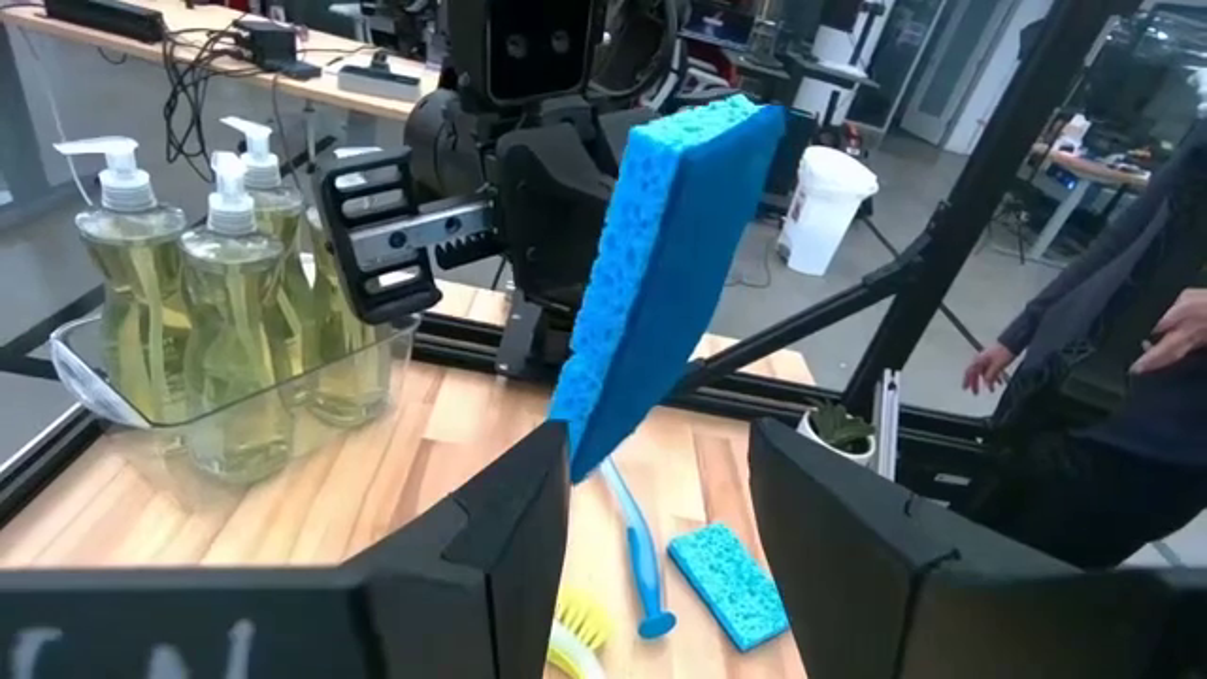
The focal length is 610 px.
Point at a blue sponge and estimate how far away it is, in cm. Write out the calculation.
Location: (736, 587)
Opposite edges: (695, 532), (772, 637)
Apparent size = √((772 − 695)² + (637 − 532)²) = 130 px
Real size ≈ 10.2 cm
Distance = focal length × real size / apparent size = 610 × 10.2 / 130 = 47.9 cm
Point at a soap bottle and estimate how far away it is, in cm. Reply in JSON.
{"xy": [240, 440], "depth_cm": 45.5}
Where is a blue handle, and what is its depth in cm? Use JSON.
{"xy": [655, 625], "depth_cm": 45.5}
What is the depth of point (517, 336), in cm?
70.9
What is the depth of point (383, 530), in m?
0.486
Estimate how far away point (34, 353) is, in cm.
165.3
